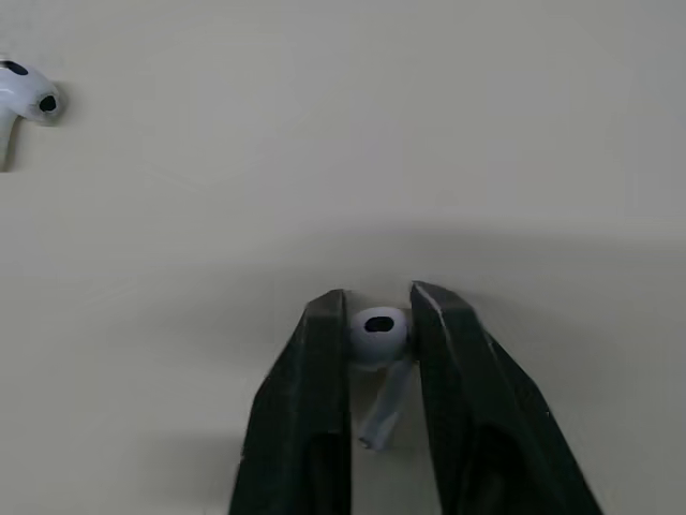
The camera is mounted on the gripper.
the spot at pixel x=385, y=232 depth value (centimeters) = 11.4
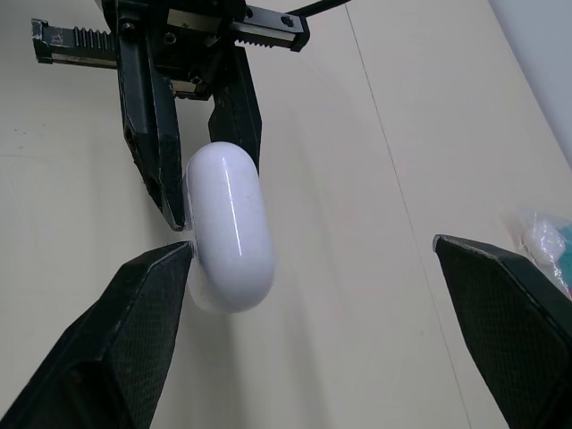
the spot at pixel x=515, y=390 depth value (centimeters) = 6.8
